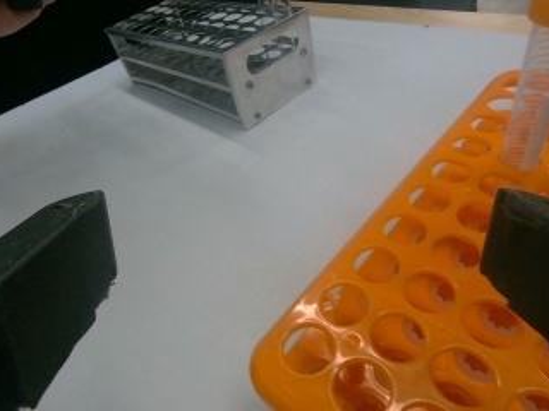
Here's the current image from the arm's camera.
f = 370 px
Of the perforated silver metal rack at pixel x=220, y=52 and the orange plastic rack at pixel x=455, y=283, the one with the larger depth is the perforated silver metal rack.
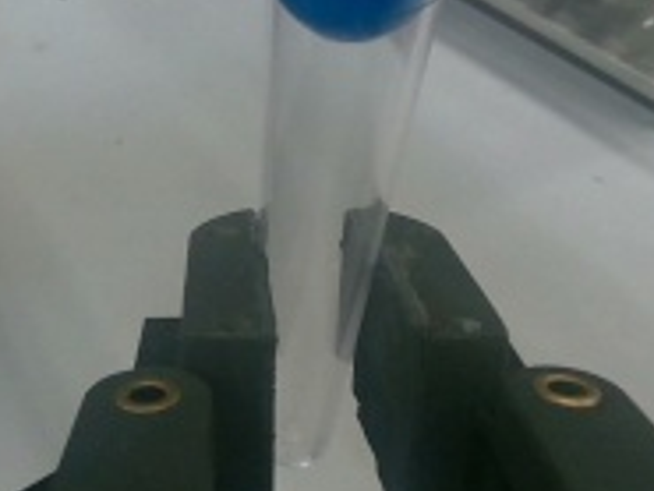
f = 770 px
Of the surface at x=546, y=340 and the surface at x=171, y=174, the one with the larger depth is the surface at x=171, y=174.
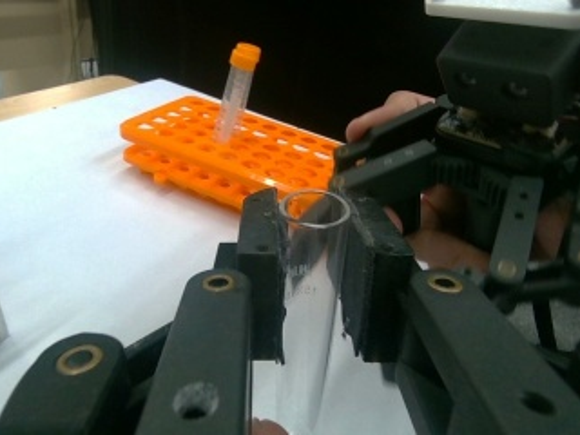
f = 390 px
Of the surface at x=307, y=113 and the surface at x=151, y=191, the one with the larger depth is the surface at x=307, y=113.
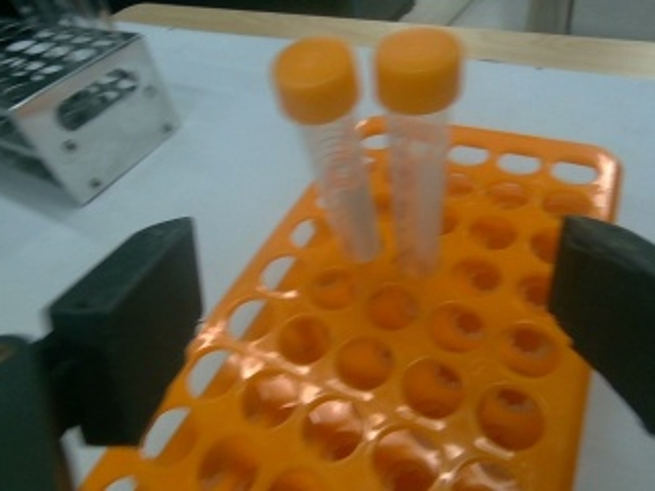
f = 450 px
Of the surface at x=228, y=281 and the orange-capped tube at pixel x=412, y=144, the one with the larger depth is the surface at x=228, y=281.
